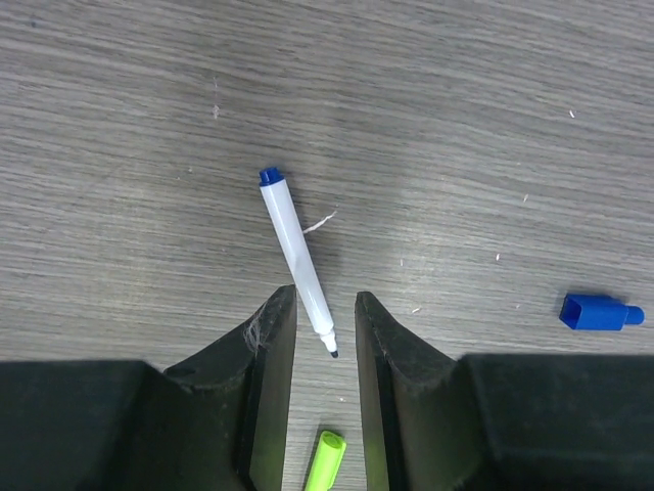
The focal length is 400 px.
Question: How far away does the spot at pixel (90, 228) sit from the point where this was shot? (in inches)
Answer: 6.0 in

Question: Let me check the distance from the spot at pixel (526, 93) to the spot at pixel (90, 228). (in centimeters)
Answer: 17.5 cm

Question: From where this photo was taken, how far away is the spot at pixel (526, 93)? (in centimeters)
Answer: 15.1 cm

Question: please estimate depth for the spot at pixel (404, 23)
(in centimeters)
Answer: 13.9 cm

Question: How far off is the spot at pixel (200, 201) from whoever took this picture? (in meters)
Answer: 0.154 m

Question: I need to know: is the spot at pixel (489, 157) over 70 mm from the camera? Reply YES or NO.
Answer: YES

